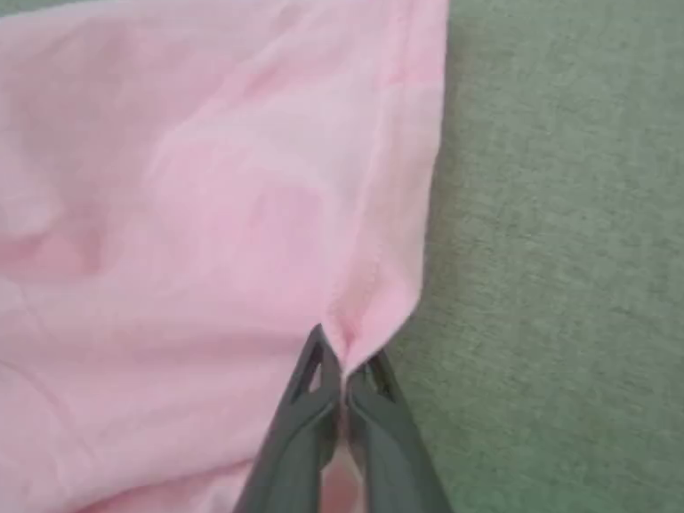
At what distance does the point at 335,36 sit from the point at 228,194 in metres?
0.06

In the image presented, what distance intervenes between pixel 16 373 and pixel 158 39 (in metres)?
0.11

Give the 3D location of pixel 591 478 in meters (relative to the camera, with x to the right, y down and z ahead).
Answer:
(0.060, 0.053, 0.101)

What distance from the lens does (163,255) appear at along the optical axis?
0.407 feet

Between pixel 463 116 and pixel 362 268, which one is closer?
pixel 362 268

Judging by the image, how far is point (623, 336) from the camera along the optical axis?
0.371 ft

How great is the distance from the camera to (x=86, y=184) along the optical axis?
133mm

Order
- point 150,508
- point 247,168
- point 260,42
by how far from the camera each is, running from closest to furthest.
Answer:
point 150,508 → point 247,168 → point 260,42

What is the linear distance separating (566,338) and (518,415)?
24 mm

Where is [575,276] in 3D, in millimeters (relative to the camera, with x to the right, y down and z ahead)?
(65, 5, 121)

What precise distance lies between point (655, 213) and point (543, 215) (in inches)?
1.32

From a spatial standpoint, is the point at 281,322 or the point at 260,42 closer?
the point at 281,322

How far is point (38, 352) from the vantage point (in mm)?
113

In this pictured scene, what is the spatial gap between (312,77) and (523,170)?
72 millimetres

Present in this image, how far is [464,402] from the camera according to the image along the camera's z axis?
0.357 ft

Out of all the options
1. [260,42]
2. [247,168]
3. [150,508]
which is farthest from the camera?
[260,42]

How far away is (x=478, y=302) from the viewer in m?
0.12

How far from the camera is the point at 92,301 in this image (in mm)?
117

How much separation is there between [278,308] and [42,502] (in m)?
0.07

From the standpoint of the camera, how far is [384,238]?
0.11 meters

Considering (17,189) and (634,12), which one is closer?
(17,189)

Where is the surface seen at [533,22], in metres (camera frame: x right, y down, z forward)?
(0.071, -0.087, 0.166)

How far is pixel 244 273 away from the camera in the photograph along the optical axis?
0.387 ft
